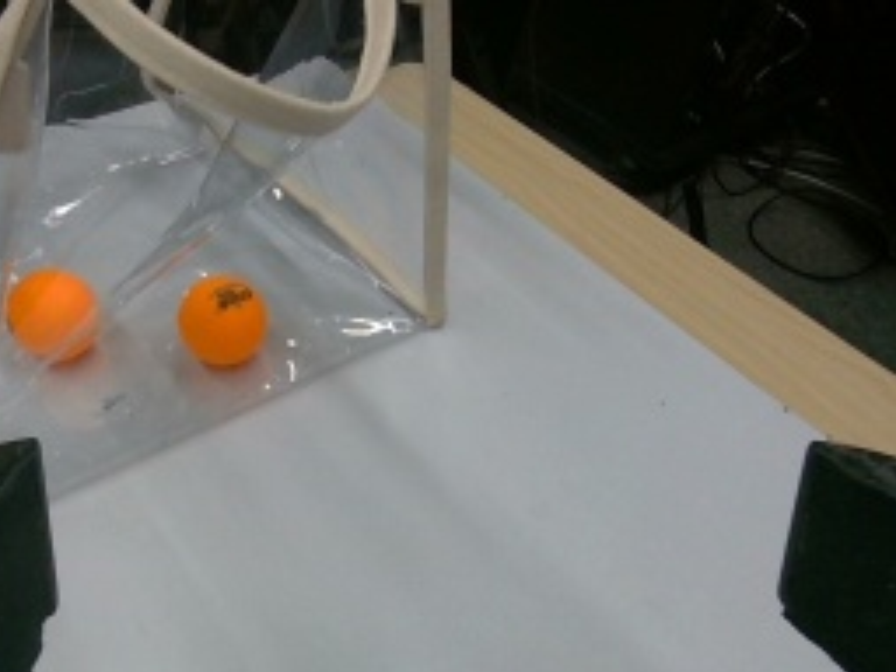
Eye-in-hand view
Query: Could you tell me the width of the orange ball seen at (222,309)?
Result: around 4.0 centimeters
